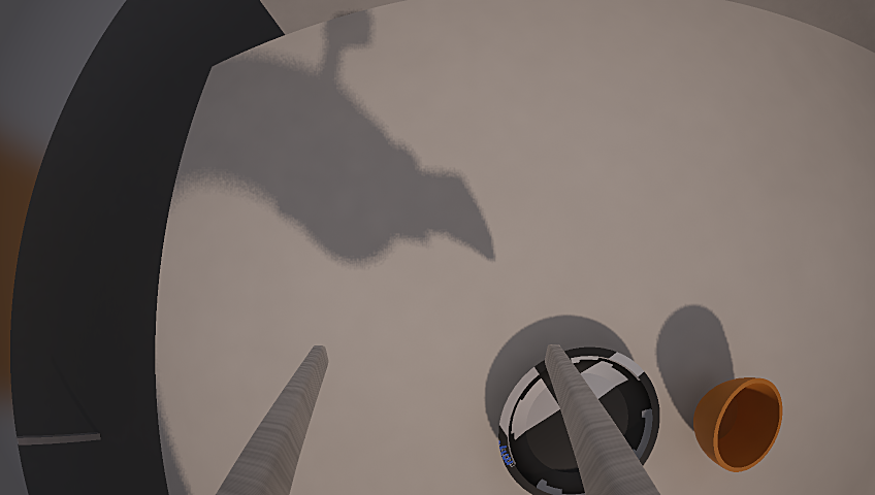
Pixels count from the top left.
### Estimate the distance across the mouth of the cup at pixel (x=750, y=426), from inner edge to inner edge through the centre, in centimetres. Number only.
4.3

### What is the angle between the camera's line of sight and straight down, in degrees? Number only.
18

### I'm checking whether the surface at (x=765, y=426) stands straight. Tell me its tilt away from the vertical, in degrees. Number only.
5

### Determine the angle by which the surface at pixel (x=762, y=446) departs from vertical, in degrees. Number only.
4

